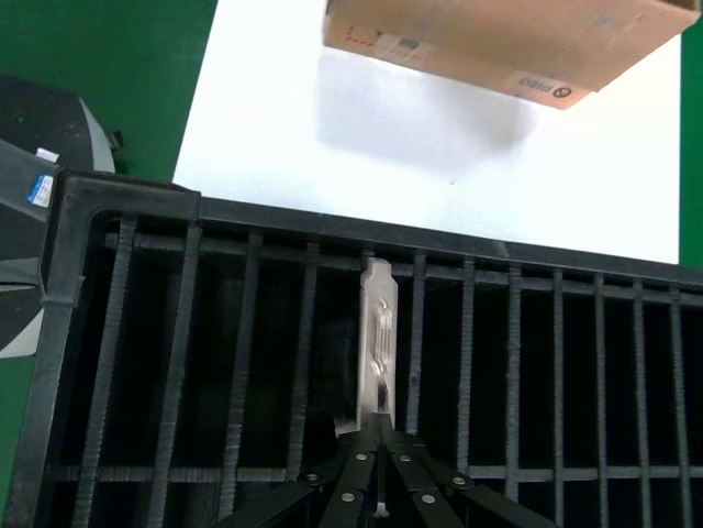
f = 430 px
the spot at (650, 297)-the spot at (625, 221) closer to camera ... the spot at (650, 297)
distance to the spot at (408, 34) minus distance to the spot at (215, 229) ... 155 mm
3D distance between the spot at (650, 297) and the spot at (43, 300) ... 435 mm
the spot at (43, 300) camera depth ... 223 mm
camera-to-spot at (588, 172) distance ... 512 mm
the spot at (113, 143) z-depth ... 960 mm
real distance the spot at (588, 172) to the spot at (113, 143) ... 950 mm
